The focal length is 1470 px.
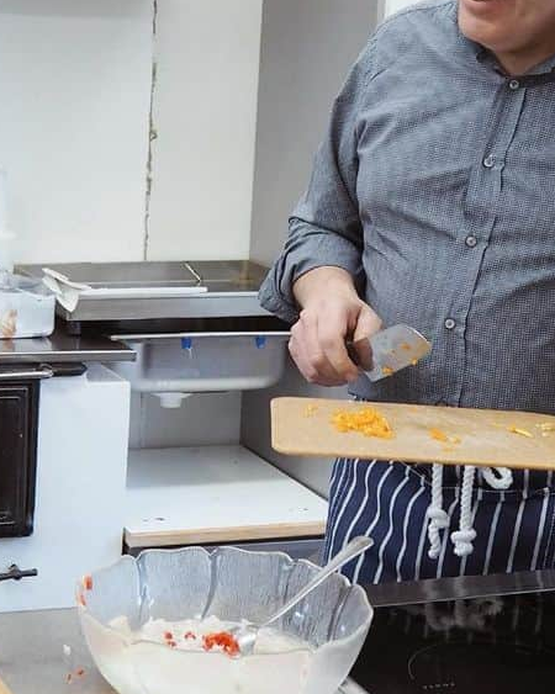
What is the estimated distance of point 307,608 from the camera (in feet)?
4.19

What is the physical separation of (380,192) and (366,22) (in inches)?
50.3

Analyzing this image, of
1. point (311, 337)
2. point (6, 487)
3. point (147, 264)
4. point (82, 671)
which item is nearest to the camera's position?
point (82, 671)

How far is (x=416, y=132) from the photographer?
180cm

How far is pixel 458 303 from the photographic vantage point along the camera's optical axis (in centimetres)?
174

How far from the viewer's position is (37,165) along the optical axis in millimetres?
3264

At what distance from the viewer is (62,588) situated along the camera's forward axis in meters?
2.82

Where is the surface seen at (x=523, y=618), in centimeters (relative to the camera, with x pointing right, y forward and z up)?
(23, 143, -25)

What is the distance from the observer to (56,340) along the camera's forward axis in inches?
113

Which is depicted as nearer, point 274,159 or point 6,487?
point 6,487

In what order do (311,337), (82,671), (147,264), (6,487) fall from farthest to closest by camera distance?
(147,264) > (6,487) > (311,337) > (82,671)

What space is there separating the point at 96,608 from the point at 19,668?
0.08 m

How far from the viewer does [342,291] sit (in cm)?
178

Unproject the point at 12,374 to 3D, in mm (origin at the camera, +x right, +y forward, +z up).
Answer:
(-488, 2689, -51)

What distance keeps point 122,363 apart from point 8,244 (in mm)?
361

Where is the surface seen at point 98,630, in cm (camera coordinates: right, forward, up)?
(-14, 112, -21)

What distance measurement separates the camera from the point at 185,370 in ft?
10.3

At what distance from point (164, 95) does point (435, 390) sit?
5.86ft

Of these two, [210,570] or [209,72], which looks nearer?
[210,570]

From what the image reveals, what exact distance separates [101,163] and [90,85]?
0.18 meters

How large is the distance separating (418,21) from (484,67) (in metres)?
0.15

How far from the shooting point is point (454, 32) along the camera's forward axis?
1830mm

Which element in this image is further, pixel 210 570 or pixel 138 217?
pixel 138 217
